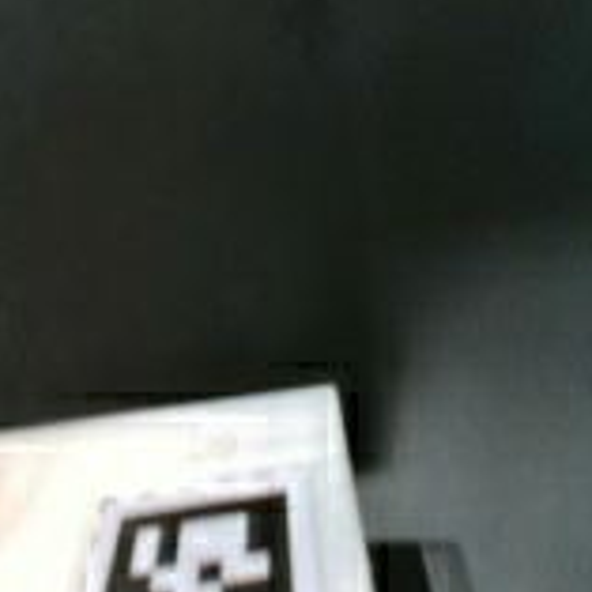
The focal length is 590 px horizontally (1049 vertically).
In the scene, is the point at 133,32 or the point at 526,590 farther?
the point at 526,590

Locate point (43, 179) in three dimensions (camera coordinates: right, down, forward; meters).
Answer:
(-0.037, -0.010, 0.087)

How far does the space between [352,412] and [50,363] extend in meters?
0.048

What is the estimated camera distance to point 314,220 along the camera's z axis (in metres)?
0.090

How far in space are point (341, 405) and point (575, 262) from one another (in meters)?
0.038

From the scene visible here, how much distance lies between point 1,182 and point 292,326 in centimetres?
4.5

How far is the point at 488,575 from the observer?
10.3 cm

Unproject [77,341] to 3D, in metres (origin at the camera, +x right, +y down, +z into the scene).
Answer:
(-0.034, 0.004, 0.091)

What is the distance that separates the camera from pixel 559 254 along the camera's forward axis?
0.309ft

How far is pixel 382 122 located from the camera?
8.9 centimetres

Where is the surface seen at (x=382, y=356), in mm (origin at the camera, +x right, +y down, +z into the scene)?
(14, 5, 95)

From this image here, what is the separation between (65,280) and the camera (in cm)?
8.9

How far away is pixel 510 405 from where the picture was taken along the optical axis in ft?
0.321

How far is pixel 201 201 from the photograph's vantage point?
8.9cm

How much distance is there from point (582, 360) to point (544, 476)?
0.012 meters

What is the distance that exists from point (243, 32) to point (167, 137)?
1.4 centimetres

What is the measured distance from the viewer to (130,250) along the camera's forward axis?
89 millimetres

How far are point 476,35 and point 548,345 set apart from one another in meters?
0.031

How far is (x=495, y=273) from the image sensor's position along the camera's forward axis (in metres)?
0.094
